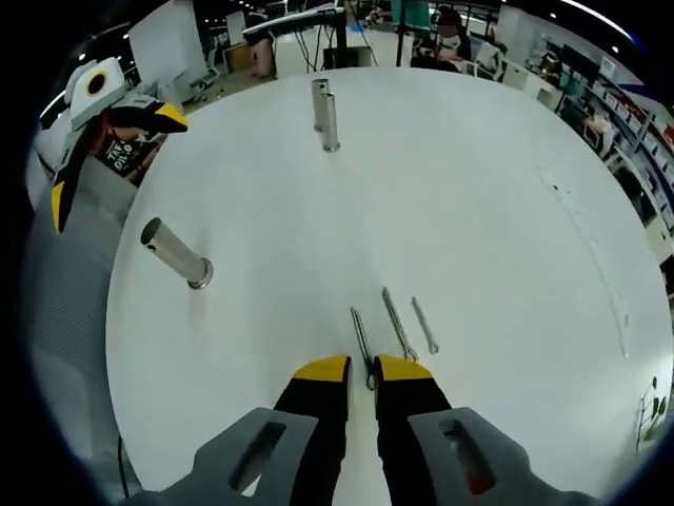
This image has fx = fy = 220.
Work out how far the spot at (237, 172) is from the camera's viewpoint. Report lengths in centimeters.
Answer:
Depth: 21 centimeters.
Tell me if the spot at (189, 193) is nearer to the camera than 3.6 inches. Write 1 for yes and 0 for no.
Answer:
0
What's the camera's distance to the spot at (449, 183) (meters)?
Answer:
Depth: 0.19 meters.
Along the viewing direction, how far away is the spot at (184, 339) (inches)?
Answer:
Looks like 5 inches.
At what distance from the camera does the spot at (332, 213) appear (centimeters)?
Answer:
It's about 17 centimeters away.
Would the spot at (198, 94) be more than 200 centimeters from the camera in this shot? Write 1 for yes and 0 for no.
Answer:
1
